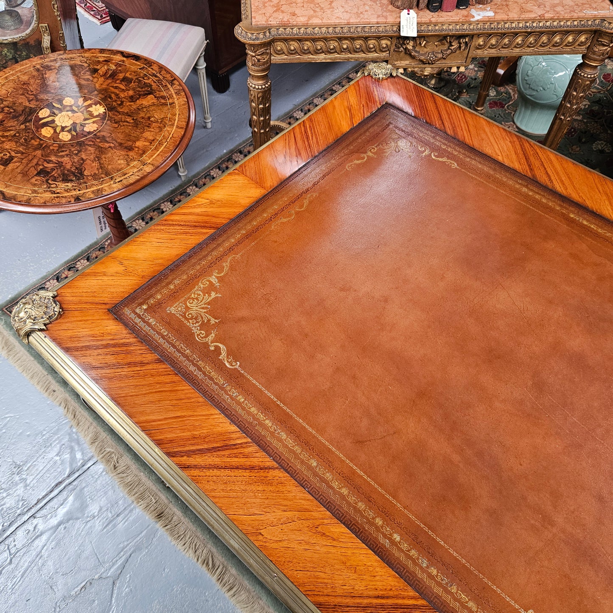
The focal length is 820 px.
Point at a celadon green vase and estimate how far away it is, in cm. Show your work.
Position in the image: (542, 89)
Endpoints: (524, 131), (555, 55)
Size in the image = √((555 − 524)² + (131 − 55)²) = 82 px
True size ≈ 37.0 cm
Depth = focal length × true size ÷ size in the image = 820 × 37.0 ÷ 82 = 370.0 cm
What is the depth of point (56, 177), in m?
2.727
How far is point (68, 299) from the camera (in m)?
2.499
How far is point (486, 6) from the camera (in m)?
3.054
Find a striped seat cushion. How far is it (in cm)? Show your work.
Position in the image: (162, 42)
Endpoints: (116, 34), (201, 51)
Size in the image = √((201 − 116)² + (51 − 34)²) = 87 px
True size ≈ 35.9 cm
Depth = focal length × true size ÷ size in the image = 820 × 35.9 ÷ 87 = 338.4 cm
